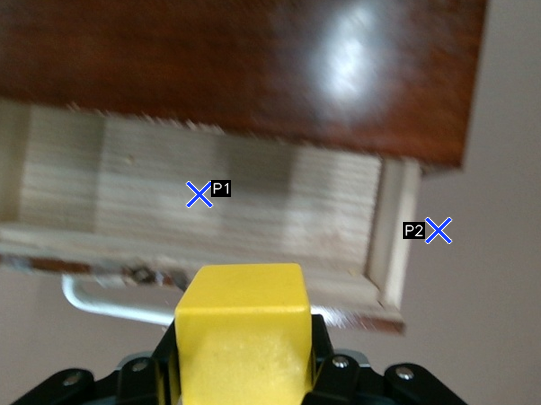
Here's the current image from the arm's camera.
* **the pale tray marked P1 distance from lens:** 29.1 cm
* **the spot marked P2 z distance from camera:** 33.9 cm
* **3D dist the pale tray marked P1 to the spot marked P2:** 23.1 cm
